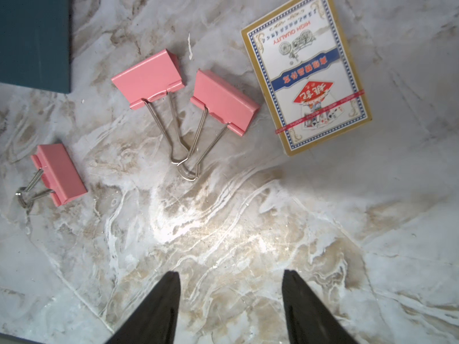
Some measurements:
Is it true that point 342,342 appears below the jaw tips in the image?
Yes
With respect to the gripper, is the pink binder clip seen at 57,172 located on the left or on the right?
Left
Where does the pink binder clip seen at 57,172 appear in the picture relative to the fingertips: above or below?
Above
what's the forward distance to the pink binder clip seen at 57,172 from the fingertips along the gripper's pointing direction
Approx. 0.091 m
